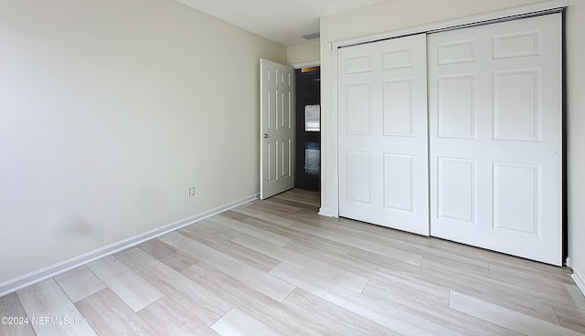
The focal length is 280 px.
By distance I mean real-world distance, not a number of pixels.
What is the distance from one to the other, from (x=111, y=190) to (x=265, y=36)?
2.91 meters

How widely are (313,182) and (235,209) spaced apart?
156 centimetres

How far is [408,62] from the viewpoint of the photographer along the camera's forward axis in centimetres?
275

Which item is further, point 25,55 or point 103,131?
point 103,131

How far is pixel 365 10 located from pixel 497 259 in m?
2.74

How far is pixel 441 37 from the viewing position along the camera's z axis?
259 cm

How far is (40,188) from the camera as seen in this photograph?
6.87 ft

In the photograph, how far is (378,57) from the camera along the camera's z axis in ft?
9.57

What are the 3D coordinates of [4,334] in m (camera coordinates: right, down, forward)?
(-1.62, 0.94, 1.55)

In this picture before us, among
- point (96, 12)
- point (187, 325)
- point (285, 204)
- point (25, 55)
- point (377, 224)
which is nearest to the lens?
point (187, 325)

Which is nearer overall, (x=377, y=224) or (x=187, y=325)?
(x=187, y=325)

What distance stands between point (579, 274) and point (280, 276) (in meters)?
2.15

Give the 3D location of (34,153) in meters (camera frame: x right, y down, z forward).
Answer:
(-1.92, -0.11, 2.04)

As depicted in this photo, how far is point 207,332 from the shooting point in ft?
5.12

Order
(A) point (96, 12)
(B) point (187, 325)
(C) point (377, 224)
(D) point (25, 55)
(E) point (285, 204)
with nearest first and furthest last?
(B) point (187, 325) → (D) point (25, 55) → (A) point (96, 12) → (C) point (377, 224) → (E) point (285, 204)

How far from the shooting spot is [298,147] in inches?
191

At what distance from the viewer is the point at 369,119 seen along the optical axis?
10.0 ft

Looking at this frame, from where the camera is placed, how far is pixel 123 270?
2.22 meters

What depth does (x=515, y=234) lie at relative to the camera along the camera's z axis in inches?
93.1

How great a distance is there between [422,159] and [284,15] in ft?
7.46

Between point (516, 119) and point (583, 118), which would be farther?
point (516, 119)

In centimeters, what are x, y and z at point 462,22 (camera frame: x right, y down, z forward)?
(151, -129, 244)

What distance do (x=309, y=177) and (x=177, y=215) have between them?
7.66 feet
